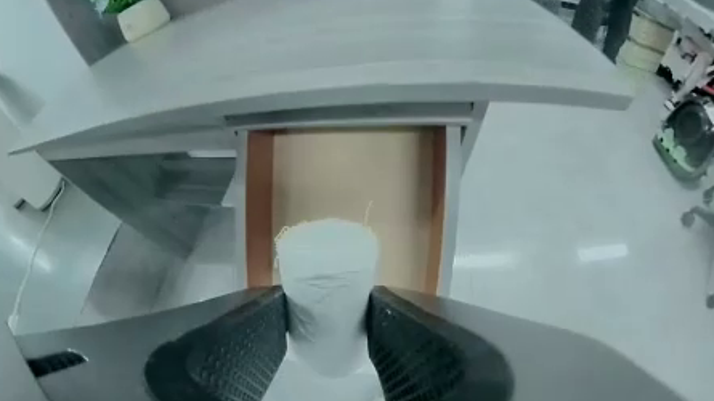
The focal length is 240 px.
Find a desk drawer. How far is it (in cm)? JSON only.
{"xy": [392, 180], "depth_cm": 23.5}
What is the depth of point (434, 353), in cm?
6.0
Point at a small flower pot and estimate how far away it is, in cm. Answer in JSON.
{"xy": [150, 15], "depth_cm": 42.6}
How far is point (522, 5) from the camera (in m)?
0.165
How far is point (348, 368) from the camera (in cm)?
10.4
